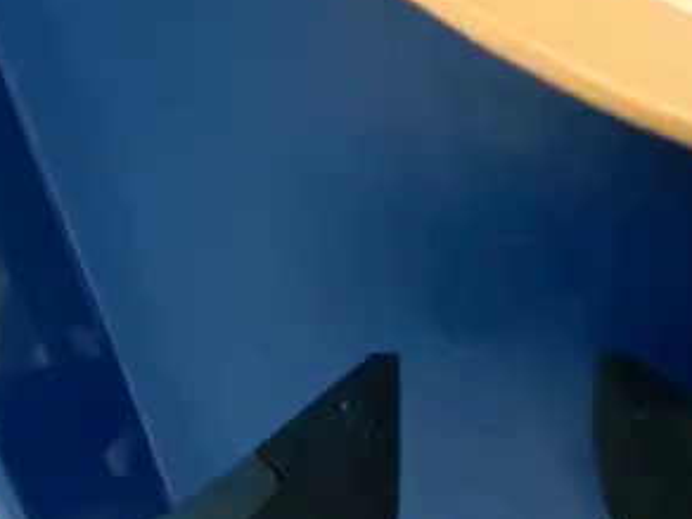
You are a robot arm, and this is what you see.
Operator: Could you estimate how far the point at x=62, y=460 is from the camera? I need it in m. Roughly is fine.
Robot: 0.14m
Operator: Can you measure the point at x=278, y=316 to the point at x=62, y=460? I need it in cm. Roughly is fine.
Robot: 5cm
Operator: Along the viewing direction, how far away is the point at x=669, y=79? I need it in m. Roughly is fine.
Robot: 0.09m
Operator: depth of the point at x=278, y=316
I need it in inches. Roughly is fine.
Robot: 6in
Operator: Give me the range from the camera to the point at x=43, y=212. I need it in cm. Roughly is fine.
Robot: 15cm
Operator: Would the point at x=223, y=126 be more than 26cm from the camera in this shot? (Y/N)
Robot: N
